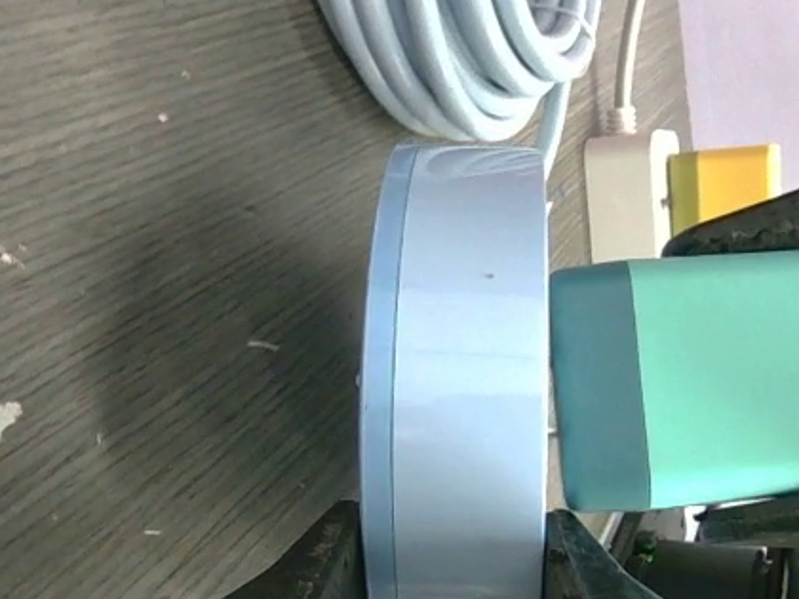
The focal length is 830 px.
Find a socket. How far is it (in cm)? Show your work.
Position in the image: (628, 198)
Edge pixels: (588, 199), (668, 194)
Apparent size = √((668 - 588)² + (199 - 194)²) = 80 px
Real size ≈ 3.4 cm
Distance from the camera = focal length · real size / apparent size = 830 · 3.4 / 80 = 35.3 cm
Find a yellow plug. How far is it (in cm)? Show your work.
Position in the image: (723, 179)
Edge pixels: (670, 194), (778, 184)
Apparent size = √((778 - 670)² + (194 - 184)²) = 108 px
Real size ≈ 4.5 cm
Distance from the camera = focal length · real size / apparent size = 830 · 4.5 / 108 = 34.6 cm
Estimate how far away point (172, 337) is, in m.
0.159
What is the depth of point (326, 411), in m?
0.203
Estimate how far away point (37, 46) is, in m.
0.133
